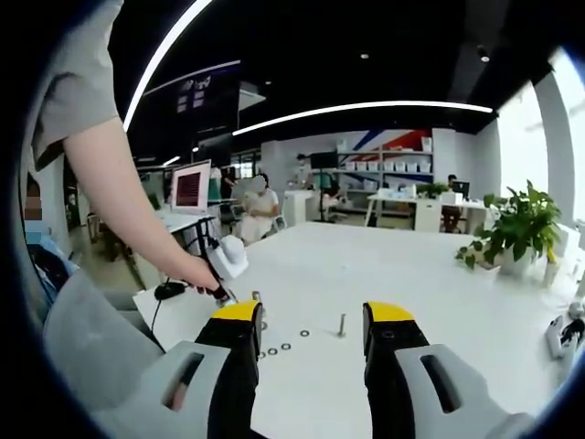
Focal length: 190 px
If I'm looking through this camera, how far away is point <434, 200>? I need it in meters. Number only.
2.553
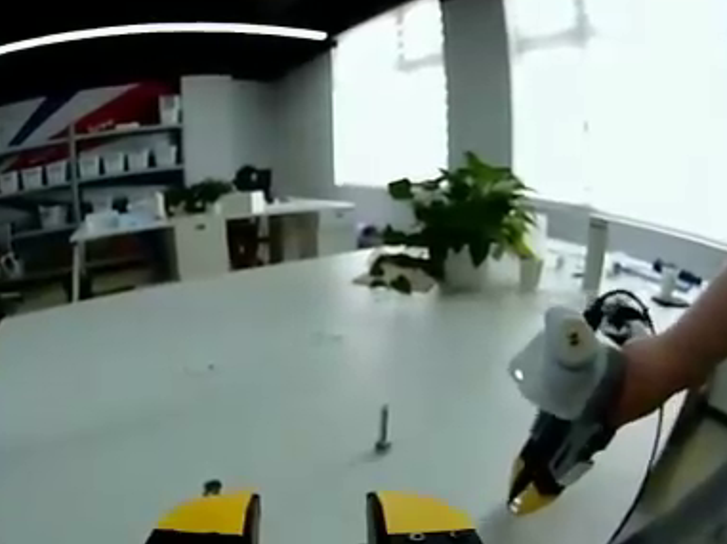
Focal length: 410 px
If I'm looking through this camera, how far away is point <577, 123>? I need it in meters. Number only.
2.257
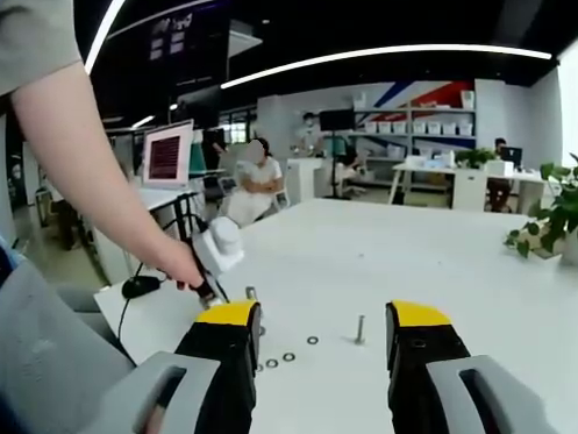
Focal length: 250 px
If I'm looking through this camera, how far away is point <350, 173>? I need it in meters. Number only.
4.291
